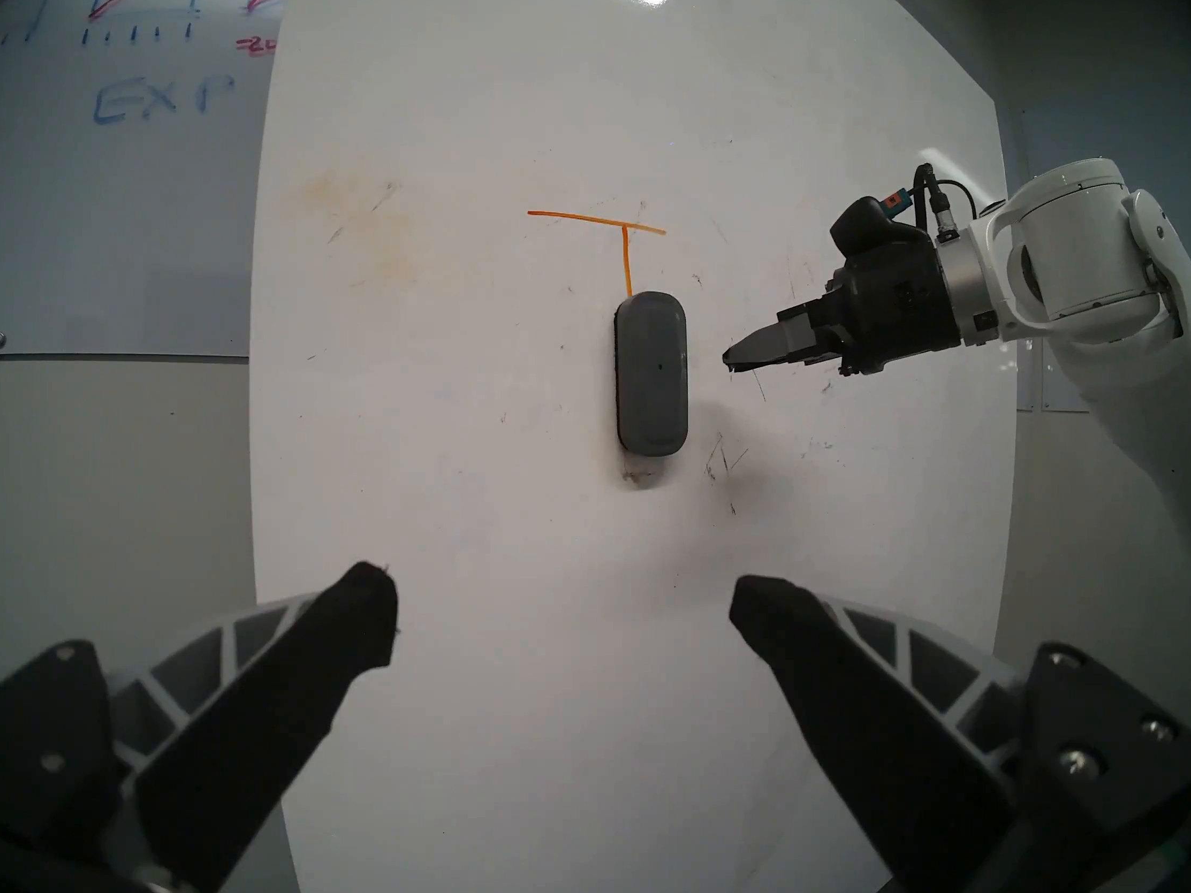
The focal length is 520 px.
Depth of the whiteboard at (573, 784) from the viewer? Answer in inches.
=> 16.0 inches
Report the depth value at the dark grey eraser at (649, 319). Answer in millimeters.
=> 385 millimeters
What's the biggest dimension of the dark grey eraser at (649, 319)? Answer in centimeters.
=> 12.4 centimeters
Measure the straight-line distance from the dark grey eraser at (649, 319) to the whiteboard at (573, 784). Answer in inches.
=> 14.9 inches
